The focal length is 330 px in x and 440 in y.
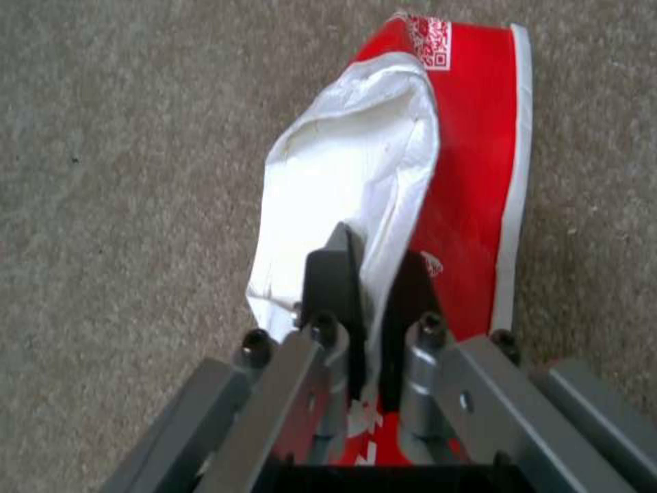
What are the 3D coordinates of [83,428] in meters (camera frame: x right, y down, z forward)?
(-0.112, 0.062, 0.151)

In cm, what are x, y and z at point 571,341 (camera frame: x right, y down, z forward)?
(9.8, 2.9, 13.5)

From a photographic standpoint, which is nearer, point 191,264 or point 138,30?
point 191,264

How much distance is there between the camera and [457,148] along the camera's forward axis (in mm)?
142

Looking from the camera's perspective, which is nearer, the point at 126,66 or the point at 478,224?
the point at 478,224

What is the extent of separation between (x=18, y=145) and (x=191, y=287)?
13.6cm

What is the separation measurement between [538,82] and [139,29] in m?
0.220

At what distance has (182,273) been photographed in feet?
0.525

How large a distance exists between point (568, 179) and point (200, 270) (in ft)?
0.560

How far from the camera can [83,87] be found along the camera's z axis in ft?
0.644

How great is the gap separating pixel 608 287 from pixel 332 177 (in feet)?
0.388

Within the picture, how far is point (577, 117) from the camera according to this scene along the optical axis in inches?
5.92

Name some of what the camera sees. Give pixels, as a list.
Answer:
- red-and-white carton (438, 179)

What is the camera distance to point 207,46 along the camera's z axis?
0.619 feet

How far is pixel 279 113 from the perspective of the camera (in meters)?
0.173

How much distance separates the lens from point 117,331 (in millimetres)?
159

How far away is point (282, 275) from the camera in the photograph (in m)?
0.132
